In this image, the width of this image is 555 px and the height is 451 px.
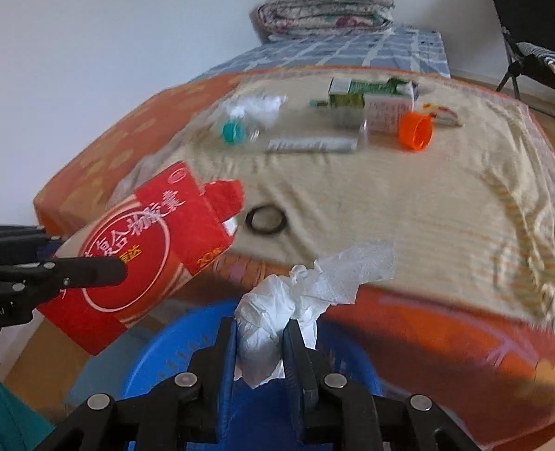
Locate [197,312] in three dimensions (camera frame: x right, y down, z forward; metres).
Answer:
(-0.085, 0.092, 0.286)

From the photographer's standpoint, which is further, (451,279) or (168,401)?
(451,279)

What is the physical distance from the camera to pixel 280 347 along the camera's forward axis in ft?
0.35

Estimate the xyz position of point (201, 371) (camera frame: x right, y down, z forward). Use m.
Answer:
(-0.023, 0.046, 0.079)

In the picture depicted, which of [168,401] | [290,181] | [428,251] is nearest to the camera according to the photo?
[168,401]

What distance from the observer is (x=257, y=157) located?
362 millimetres

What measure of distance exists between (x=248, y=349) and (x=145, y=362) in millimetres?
216

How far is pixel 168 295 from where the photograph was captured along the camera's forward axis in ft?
0.57

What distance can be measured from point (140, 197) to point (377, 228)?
7.59 inches

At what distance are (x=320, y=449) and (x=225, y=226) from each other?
35.8 centimetres

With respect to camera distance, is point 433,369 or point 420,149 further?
point 420,149

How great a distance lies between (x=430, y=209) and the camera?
0.25 meters

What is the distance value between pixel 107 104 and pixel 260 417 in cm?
102.4

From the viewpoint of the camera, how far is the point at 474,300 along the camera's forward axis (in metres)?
0.18

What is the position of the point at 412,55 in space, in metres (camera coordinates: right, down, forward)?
(0.459, -0.578, 0.760)

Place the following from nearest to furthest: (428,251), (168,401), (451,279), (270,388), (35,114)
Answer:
(168,401) → (451,279) → (428,251) → (270,388) → (35,114)

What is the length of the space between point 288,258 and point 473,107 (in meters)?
0.42

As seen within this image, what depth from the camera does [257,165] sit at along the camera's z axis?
0.35 m

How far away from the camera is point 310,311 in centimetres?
11.7

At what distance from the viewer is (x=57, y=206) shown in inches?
19.68

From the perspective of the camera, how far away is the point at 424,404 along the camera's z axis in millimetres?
63

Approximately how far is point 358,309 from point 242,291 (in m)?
0.10
